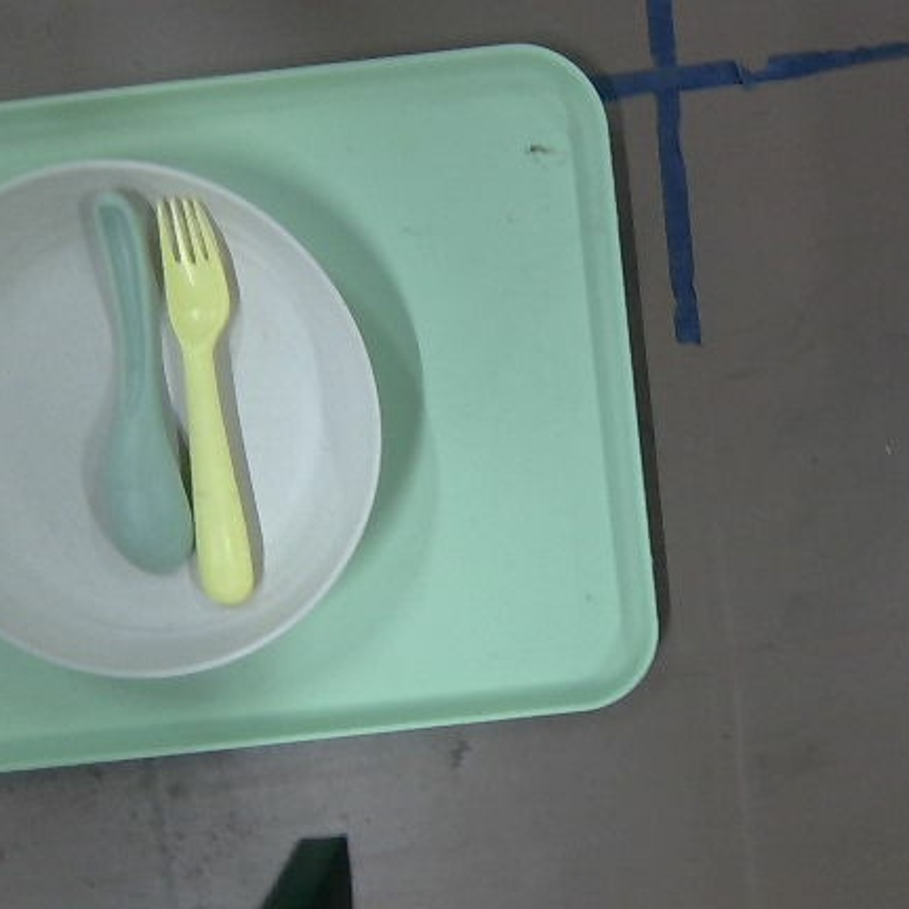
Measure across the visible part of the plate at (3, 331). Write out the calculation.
Physical span ≈ 20.4 cm
Opposite edges: (136, 163), (136, 676)
Span in pixels = 676 - 163 = 513 px
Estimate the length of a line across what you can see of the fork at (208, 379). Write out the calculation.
Physical span ≈ 16.2 cm
Opposite edges: (186, 198), (235, 603)
Span in pixels = √((235 - 186)² + (603 - 198)²) = 408 px
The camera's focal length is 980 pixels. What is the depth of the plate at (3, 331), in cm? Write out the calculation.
Depth = focal length × physical span / span in pixels = 980 × 20.4 / 513 = 39.0 cm
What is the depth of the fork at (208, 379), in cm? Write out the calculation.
Depth = focal length × physical span / span in pixels = 980 × 16.2 / 408 = 38.9 cm
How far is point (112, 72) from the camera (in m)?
0.389
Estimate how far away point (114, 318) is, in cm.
39.8
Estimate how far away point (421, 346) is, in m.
0.401
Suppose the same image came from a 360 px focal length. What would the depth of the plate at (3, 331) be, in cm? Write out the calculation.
Depth = focal length × physical span / span in pixels = 360 × 20.4 / 513 = 14.3 cm
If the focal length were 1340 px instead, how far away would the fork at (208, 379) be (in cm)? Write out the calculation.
Depth = focal length × physical span / span in pixels = 1340 × 16.2 / 408 = 53.2 cm
